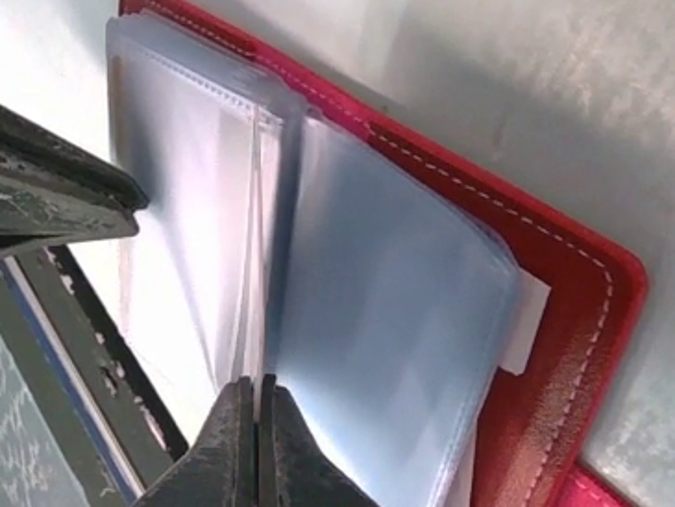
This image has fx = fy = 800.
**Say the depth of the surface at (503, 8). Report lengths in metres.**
0.128 m

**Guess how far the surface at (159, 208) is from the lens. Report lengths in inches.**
7.7 in

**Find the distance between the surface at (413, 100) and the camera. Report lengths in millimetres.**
148 mm

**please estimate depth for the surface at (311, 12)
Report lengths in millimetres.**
163 mm

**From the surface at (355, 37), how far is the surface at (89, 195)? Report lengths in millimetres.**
74 mm

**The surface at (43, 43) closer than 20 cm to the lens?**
no

